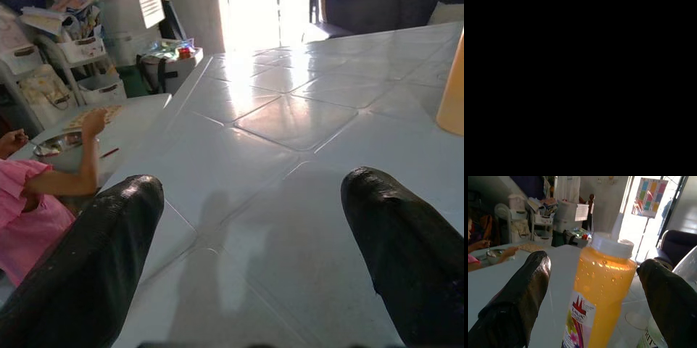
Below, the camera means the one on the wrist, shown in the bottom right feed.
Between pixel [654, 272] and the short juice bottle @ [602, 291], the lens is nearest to pixel [654, 272].
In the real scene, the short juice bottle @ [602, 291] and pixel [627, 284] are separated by 2.3 centimetres, point to point.
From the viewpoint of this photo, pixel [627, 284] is 12.3 centimetres away.
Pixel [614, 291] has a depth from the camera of 12.2 centimetres.
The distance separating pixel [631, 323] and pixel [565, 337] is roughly 14.4 centimetres.
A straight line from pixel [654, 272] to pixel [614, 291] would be 4.4 centimetres long.
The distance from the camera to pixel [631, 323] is 25.7 centimetres.
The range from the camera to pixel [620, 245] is 11.4 centimetres.
